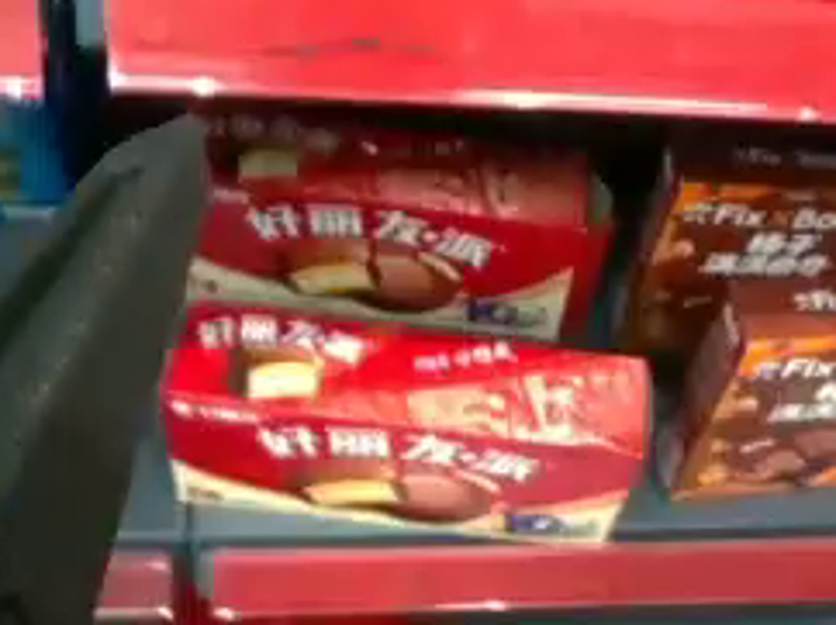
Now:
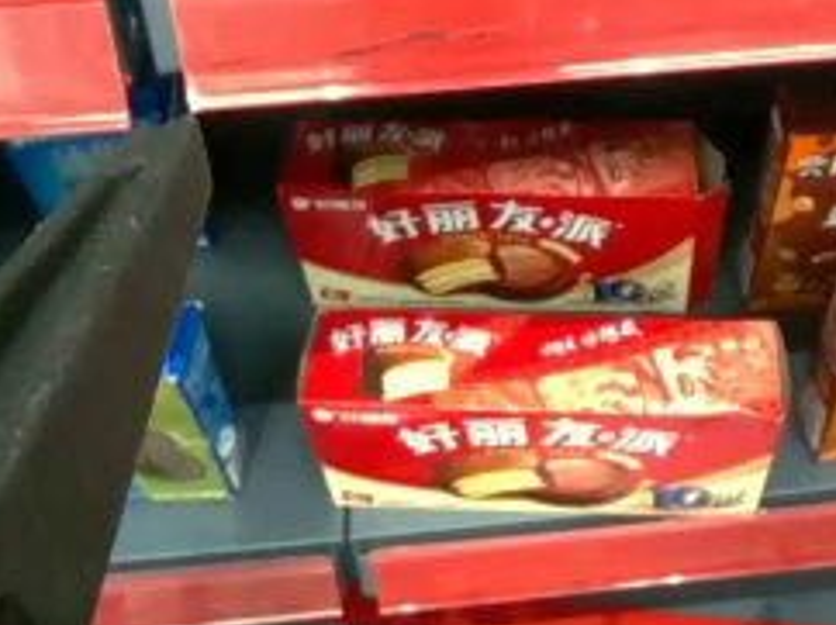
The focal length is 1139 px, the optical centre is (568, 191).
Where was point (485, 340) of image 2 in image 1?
[357, 348]
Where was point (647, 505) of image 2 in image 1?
[498, 529]
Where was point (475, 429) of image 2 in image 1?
[336, 437]
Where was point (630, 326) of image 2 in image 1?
[504, 349]
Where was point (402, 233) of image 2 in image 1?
[281, 230]
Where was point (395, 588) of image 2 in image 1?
[231, 591]
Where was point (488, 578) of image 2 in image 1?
[326, 588]
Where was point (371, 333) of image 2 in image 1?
[240, 328]
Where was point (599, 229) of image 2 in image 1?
[481, 249]
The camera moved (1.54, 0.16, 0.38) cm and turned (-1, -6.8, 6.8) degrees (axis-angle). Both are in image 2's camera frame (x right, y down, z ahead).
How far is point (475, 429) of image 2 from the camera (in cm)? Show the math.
Same point in image 1: (336, 437)
Lens distortion: small
Without the rotation = (336, 437) rotated by (1, 6.8, -6.8) degrees = (503, 430)
Shift in x = 503 - 475 = 28 px
Pixels from centre = 503 - 568 = -65 px
Depth = (focal length * move right - pixels from centre * move ahead) / shift = (1139 * 1.54 - (-65) * 0.38) / 28 = (1754.06 - (-24.7)) / 28 = 1778.76 / 28 = 63.5 cm
